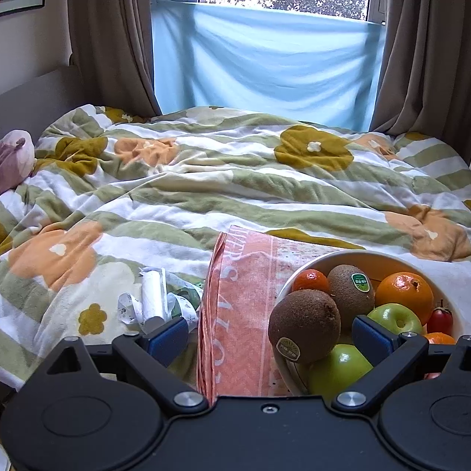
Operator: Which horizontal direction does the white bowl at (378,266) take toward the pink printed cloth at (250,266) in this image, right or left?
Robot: Left.
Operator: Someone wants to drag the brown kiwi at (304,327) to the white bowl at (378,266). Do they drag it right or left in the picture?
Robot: Right.
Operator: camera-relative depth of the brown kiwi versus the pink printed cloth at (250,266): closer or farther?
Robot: Closer.
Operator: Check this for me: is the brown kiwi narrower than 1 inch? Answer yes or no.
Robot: No.
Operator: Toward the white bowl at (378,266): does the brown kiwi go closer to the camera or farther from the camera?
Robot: Farther.
